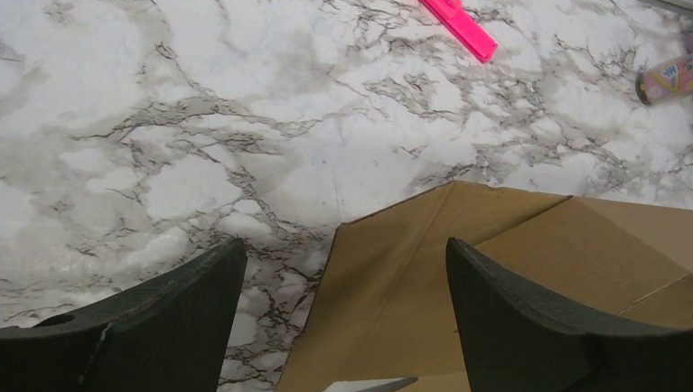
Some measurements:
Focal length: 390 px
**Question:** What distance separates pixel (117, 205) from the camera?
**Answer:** About 244 mm from the camera.

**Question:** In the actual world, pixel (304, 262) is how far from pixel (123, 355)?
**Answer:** Estimated: 209 mm.

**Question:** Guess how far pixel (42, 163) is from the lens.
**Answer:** It's 233 mm away.

